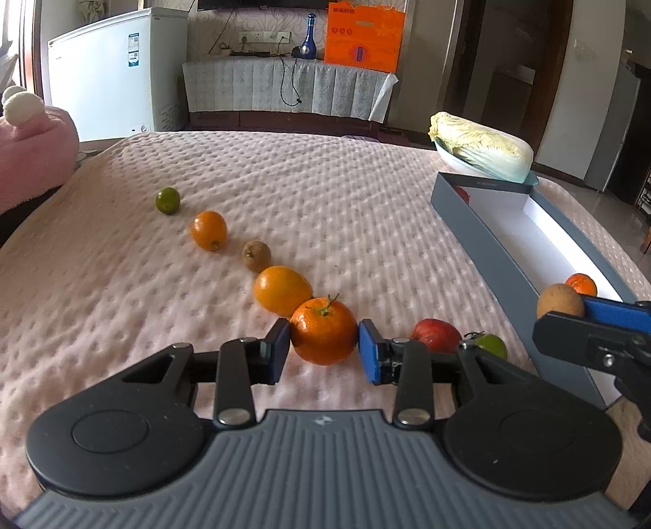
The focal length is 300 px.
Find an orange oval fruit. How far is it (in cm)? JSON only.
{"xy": [281, 289], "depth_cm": 19.2}
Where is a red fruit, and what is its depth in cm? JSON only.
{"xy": [437, 335], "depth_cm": 16.9}
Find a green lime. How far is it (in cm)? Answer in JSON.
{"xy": [168, 199], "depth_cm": 27.1}
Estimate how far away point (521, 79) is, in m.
2.159
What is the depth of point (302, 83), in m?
1.485
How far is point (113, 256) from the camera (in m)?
0.222
